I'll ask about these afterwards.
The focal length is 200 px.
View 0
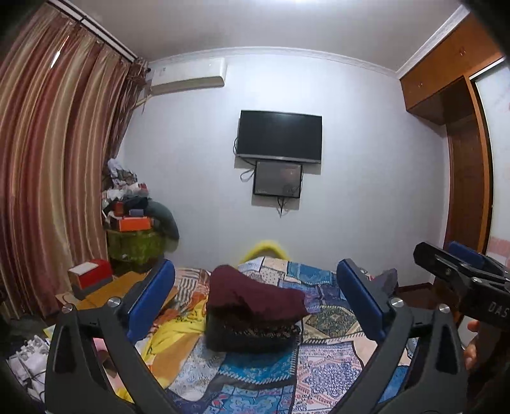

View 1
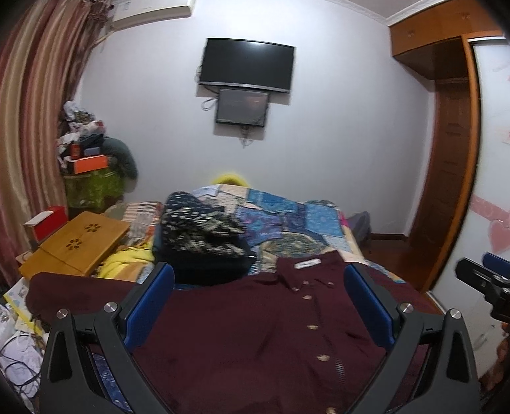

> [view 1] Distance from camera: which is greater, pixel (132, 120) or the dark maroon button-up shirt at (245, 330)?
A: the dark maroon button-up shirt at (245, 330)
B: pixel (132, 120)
B
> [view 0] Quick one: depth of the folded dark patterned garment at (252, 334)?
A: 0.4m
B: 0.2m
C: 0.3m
A
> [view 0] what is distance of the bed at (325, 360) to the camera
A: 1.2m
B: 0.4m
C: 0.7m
B
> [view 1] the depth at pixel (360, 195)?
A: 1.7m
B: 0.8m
A
